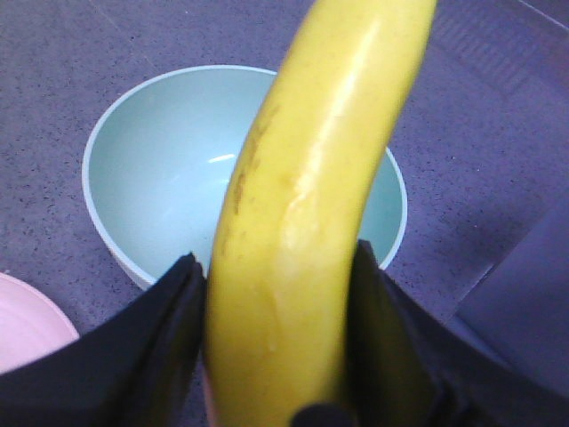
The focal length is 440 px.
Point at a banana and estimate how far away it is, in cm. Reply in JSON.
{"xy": [318, 137], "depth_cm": 10.5}
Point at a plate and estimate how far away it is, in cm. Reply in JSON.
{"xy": [36, 328], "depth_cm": 26.4}
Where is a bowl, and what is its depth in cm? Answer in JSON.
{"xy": [163, 149], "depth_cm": 32.8}
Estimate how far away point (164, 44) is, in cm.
48.2
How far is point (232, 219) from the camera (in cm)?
10.7
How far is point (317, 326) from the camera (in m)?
0.10
